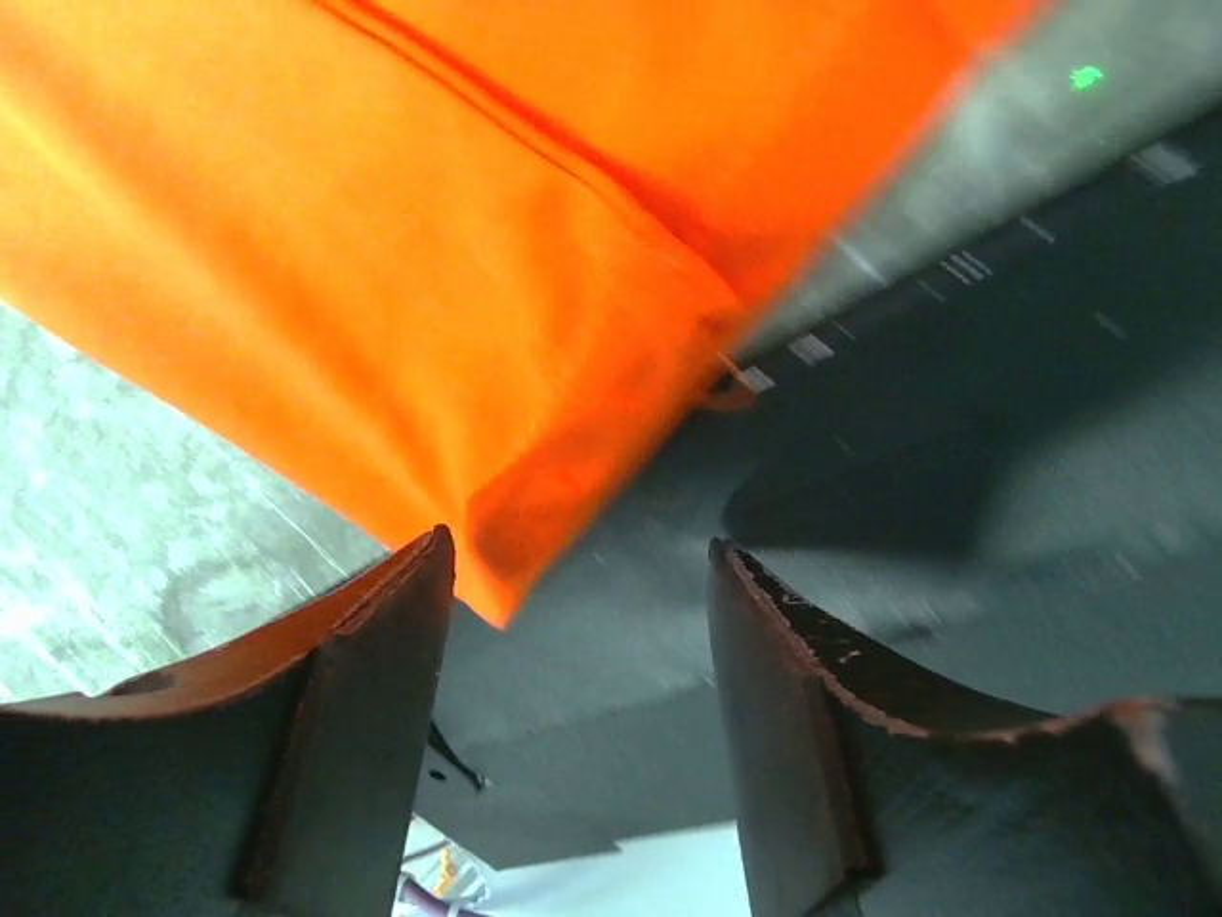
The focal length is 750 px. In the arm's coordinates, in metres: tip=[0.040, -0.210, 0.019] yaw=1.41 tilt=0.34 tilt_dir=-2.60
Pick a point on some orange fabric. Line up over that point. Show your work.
Orange fabric: pixel (440, 249)
Where the gripper would land: (593, 516)
Gap right in the image ≈ -0.028 m
Gap up in the image ≈ 0.055 m
Image right, in the arm's axes = (cos(yaw), sin(yaw)) = (cos(1.41), sin(1.41)) = (0.160, 0.987)
Image up, in the arm's axes = (-sin(yaw), cos(yaw)) = (-0.987, 0.160)
Move = gap right · image right + gap up · image up = -0.028 · (0.160, 0.987) + 0.055 · (-0.987, 0.160) = (-0.059, -0.019) m
Target = tip + move = (0.040, -0.210) + (-0.059, -0.019) = (-0.019, -0.229) m
Length of the move = √((-0.059)² + (-0.019)²) = 0.062 m
Lined up to begin with (within 0.02 m)? 0.062 ≥ 0.02, so no
